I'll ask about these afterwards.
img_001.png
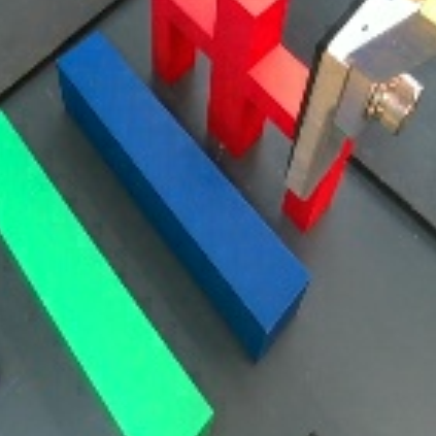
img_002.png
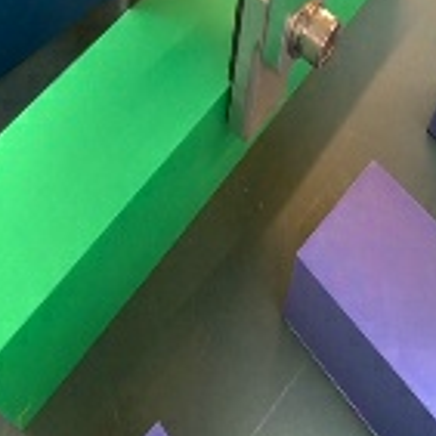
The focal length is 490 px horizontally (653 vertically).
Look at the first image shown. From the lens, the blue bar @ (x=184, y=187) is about 12 inches away.
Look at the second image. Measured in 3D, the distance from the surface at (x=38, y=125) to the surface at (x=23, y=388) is 2 inches.
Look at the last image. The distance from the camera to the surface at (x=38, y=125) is 6 inches.
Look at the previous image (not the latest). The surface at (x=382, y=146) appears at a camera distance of 13 inches.
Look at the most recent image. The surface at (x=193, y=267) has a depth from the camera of 6 inches.
